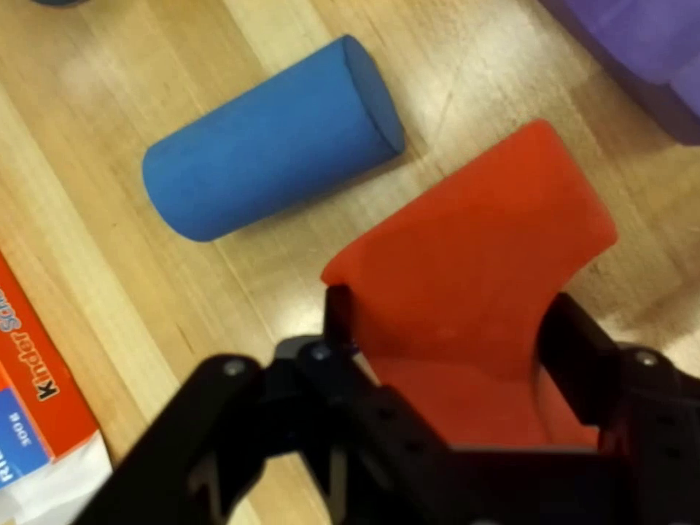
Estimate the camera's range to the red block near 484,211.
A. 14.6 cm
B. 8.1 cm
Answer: A. 14.6 cm
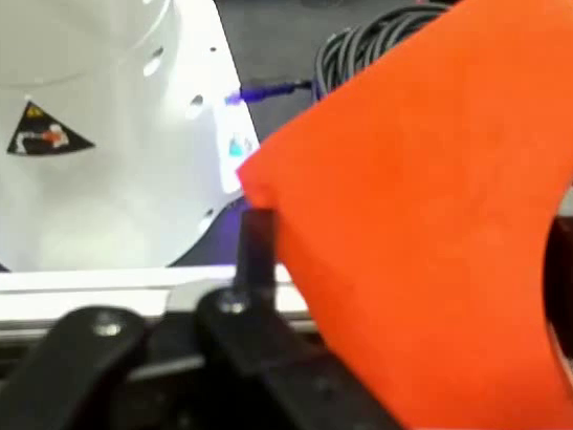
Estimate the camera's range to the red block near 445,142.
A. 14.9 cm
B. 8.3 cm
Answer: A. 14.9 cm
